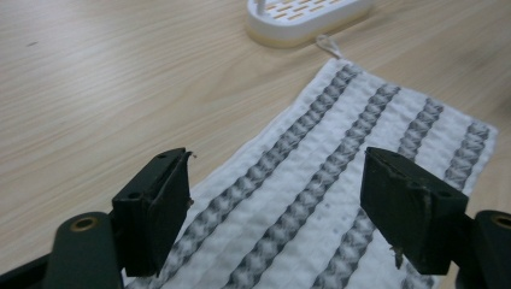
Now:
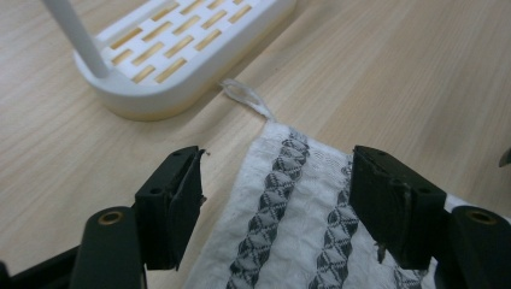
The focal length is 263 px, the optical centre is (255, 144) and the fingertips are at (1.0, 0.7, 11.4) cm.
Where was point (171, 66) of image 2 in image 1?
[296, 15]
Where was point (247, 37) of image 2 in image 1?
[338, 15]
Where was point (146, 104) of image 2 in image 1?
[276, 32]
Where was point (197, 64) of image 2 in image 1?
[309, 17]
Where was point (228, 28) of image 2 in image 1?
[329, 6]
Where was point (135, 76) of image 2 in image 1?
[275, 16]
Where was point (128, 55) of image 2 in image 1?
[274, 8]
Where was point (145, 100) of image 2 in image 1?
[276, 29]
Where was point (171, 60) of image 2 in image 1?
[296, 13]
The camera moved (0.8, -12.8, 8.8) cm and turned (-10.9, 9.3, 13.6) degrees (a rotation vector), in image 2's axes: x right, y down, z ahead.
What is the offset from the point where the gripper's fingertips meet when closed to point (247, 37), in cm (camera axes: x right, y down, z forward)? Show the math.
Same point in image 1: (338, 15)
Lens distortion: small
Without the rotation = (338, 15) rotated by (10.9, -9.3, -13.6) degrees = (259, -62)
Shift in y = -62 - 37 = -99 px
Pixels from centre = -62 - 144 = -206 px
Depth = (focal length * move down - pixels from centre * move ahead) / shift = (263 * (-12.8) - (-206) * 8.8) / (-99) = (-3366.4 - (-1812.8)) / (-99) = -1553.6 / (-99) = 15.7 cm
Right of the camera = (x - centre x) * depth / focal length = (247 - 255) * 15.7 / 263 = -0.5 cm
Down from the camera = (y - centre y) * depth / focal length = (37 - 144) * 15.7 / 263 = -6.4 cm
From the fingertips = (right, down, depth) - fingertips = (-0.5, -6.4, 15.7) - (1.0, 0.7, 11.4) = (-1.5, -7.1, 4.3) cm
Is that point where the fingertips would close? no
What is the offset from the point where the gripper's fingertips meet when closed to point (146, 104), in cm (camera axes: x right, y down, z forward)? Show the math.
Same point in image 1: (276, 32)
Lens distortion: small
Without the rotation = (276, 32) rotated by (10.9, -9.3, -13.6) degrees = (197, -31)
Shift in y = -31 - 104 = -135 px
Pixels from centre = -31 - 144 = -175 px
Depth = (focal length * move down - pixels from centre * move ahead) / shift = (263 * (-12.8) - (-175) * 8.8) / (-135) = (-3366.4 - (-1540)) / (-135) = -1826.4 / (-135) = 13.5 cm
Right of the camera = (x - centre x) * depth / focal length = (146 - 255) * 13.5 / 263 = -5.6 cm
Down from the camera = (y - centre y) * depth / focal length = (104 - 144) * 13.5 / 263 = -2.1 cm
From the fingertips = (right, down, depth) - fingertips = (-5.6, -2.1, 13.5) - (1.0, 0.7, 11.4) = (-6.6, -2.8, 2.1) cm
Is that point where the fingertips would close? no
